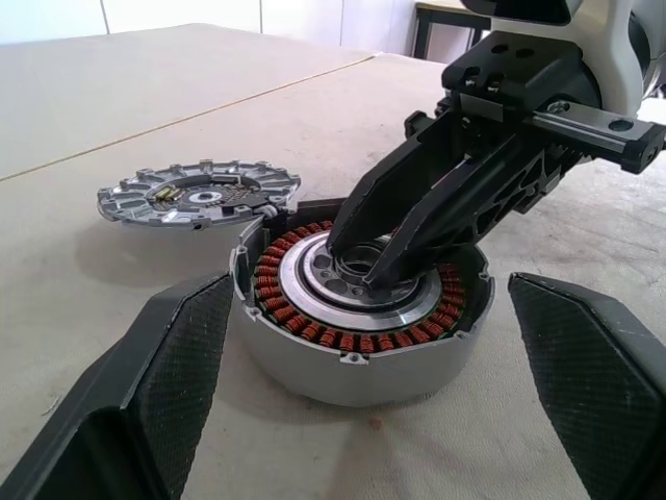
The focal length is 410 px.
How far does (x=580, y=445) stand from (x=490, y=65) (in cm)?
12.1

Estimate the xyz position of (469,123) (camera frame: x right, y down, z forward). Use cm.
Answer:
(5.2, -4.9, 15.5)

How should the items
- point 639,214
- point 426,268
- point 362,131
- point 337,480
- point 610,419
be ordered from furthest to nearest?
point 362,131 → point 639,214 → point 426,268 → point 337,480 → point 610,419

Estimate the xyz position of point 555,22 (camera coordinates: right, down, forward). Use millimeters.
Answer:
(67, -70, 122)

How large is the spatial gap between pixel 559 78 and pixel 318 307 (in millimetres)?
109

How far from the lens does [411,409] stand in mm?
130

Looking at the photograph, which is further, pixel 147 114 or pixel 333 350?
pixel 147 114

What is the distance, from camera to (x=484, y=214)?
0.142 meters

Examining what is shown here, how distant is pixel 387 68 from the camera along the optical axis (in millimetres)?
554

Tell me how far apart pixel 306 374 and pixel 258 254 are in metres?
0.060

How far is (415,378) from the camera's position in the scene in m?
0.122

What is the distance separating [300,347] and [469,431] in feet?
0.193

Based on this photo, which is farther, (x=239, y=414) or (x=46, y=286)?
(x=46, y=286)

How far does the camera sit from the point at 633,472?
61 millimetres

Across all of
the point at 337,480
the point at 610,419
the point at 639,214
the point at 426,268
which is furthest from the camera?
the point at 639,214

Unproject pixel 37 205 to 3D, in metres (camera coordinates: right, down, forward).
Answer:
(-0.158, -0.026, 0.219)

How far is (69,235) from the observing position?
200 mm

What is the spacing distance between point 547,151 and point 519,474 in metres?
0.103

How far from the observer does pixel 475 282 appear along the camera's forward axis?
14.3cm

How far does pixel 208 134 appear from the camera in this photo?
31.5 centimetres

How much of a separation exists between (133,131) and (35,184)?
0.094m

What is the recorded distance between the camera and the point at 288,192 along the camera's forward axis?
0.597ft

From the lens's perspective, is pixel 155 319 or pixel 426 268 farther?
pixel 426 268
